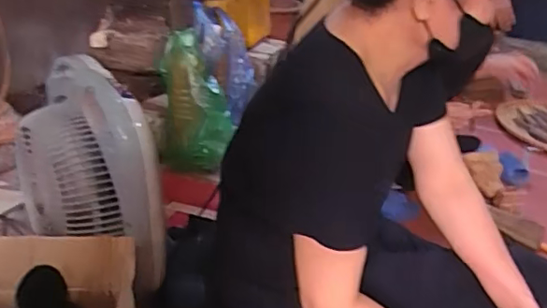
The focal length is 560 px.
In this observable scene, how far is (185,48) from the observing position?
1.36 meters

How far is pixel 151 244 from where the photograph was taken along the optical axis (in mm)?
860

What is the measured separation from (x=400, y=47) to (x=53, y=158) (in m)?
0.55

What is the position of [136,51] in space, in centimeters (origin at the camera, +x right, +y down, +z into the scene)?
(-34.3, -25.4, 149.3)

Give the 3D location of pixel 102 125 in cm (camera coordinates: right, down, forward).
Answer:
(-24.6, -3.8, 85.0)

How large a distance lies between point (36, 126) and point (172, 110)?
20.60 inches

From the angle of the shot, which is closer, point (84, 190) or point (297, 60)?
point (297, 60)

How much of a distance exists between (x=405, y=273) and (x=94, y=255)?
0.49 metres

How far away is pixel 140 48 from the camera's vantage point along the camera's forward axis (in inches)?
58.76

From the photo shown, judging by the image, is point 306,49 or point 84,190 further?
point 84,190

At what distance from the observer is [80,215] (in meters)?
0.88

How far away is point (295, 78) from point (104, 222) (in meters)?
0.37

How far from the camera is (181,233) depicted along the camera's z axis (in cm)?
113.6

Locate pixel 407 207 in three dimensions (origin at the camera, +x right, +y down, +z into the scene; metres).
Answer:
(0.331, 0.132, 1.343)

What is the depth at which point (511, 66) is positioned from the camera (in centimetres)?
161.0

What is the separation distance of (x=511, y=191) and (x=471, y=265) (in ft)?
1.87

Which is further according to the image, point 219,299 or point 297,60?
point 219,299

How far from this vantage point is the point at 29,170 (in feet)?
3.10

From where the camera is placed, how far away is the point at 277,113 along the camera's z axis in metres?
0.75

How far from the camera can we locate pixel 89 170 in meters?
0.88

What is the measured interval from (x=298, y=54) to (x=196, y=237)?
50.8cm
